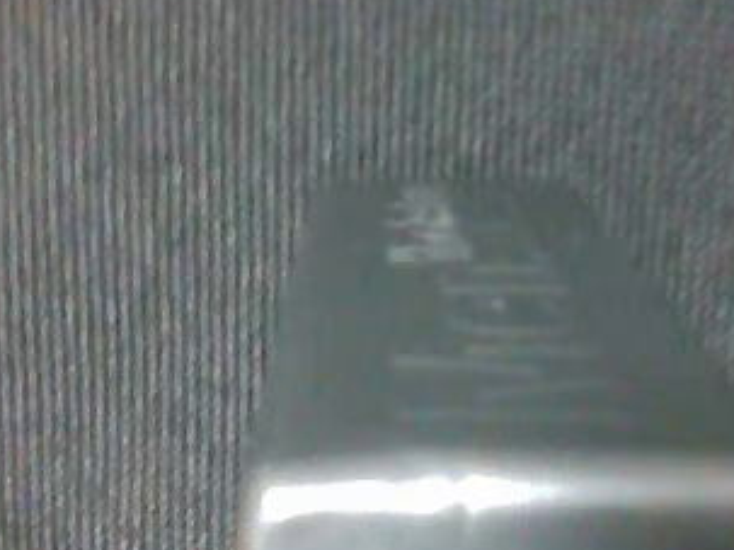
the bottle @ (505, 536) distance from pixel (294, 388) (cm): 2.2
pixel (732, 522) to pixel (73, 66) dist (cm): 13.6
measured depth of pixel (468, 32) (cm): 19.9
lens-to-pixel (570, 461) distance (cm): 9.2
